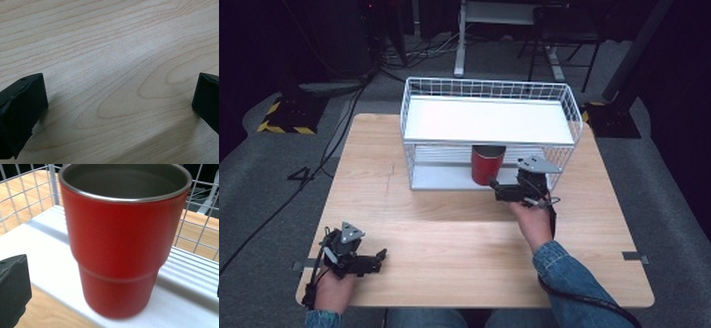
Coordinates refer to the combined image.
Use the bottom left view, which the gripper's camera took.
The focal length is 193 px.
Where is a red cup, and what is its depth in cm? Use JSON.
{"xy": [127, 234], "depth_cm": 10.9}
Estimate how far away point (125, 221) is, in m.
0.104
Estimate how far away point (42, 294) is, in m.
0.229
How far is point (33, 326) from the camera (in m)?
0.198
